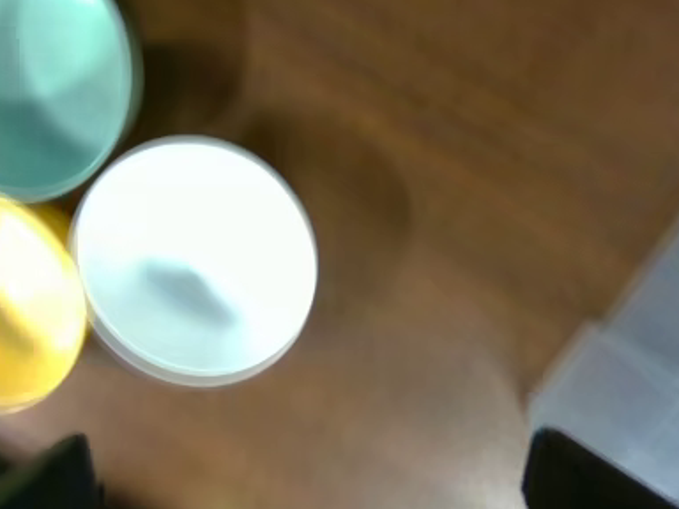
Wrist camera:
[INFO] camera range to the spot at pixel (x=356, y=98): 29cm.
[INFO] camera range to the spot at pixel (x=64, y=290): 33cm.
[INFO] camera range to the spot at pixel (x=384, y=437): 34cm.
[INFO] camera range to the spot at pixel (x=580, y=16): 28cm.
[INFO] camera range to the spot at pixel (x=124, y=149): 31cm.
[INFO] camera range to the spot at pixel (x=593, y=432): 33cm.
